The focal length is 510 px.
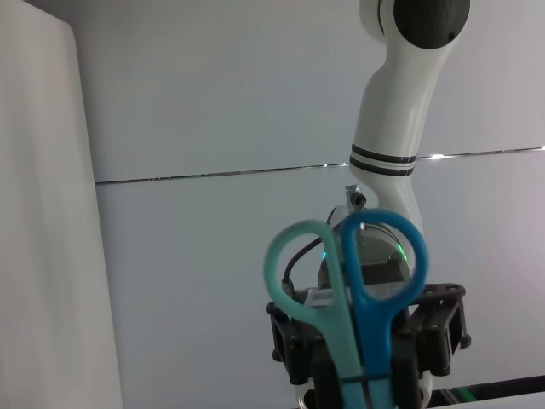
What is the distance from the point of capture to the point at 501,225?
840 mm

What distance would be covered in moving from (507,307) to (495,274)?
64 mm

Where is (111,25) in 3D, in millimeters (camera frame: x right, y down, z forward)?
(-226, -244, 704)

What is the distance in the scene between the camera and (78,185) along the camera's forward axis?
0.649 meters

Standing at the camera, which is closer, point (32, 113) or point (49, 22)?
point (32, 113)

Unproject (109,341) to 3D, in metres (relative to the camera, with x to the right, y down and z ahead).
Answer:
(-0.248, 0.199, 0.762)

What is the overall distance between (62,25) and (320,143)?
0.379 m

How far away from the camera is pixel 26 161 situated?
469mm

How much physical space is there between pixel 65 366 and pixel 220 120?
387mm

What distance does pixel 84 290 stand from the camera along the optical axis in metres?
0.639

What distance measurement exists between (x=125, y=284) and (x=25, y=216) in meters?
0.350

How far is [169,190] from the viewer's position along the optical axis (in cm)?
76.7

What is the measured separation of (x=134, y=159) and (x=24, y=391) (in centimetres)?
39.7

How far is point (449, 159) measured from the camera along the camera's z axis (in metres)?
0.806

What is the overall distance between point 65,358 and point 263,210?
1.162 feet

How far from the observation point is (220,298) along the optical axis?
0.809 meters

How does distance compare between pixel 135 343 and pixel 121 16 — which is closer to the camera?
pixel 121 16

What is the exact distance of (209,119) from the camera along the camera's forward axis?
2.467ft

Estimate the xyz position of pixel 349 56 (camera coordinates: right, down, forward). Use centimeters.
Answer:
(10.4, -21.7, 75.6)

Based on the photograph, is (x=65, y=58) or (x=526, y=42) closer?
(x=65, y=58)

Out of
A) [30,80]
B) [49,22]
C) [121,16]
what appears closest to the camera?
[30,80]

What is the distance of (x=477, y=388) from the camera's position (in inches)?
35.22

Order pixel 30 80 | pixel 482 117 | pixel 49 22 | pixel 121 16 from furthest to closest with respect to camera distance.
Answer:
pixel 482 117 → pixel 121 16 → pixel 49 22 → pixel 30 80
